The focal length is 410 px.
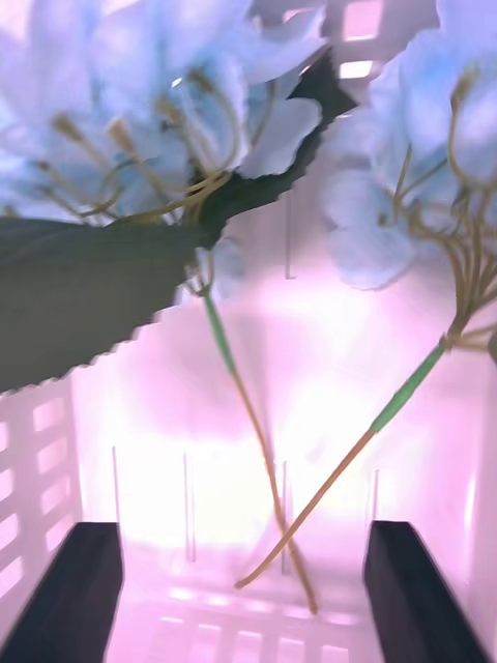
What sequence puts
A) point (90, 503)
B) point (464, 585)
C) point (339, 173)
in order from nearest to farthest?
point (339, 173)
point (464, 585)
point (90, 503)

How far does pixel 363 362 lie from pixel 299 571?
13.4 centimetres

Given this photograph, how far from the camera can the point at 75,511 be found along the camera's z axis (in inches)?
10.21

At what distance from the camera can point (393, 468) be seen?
0.225 m

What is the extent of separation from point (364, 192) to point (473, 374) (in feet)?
0.359

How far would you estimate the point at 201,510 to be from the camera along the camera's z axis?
0.822 feet

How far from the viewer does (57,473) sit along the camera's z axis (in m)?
0.247

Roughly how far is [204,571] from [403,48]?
0.992ft

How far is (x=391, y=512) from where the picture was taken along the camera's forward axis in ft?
0.751

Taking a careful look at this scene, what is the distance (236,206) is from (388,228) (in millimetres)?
74

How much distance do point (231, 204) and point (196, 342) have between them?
0.083 meters

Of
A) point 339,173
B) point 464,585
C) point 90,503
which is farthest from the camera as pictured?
point 90,503

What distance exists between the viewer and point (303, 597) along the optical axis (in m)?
0.245

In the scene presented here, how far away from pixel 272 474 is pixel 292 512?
0.084ft

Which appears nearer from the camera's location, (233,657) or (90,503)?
(233,657)

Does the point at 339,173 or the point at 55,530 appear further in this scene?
the point at 55,530

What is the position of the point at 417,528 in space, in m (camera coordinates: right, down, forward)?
(0.097, 0.112, 0.228)

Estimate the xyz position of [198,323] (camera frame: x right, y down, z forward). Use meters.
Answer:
(-0.027, -0.005, 0.234)

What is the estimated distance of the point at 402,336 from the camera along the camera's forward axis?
8.41 inches

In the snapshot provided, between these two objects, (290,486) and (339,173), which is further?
(290,486)

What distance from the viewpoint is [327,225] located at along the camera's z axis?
0.210 meters

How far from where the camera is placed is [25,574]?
21.0 centimetres

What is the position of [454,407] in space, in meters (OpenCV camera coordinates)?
(0.110, 0.040, 0.214)
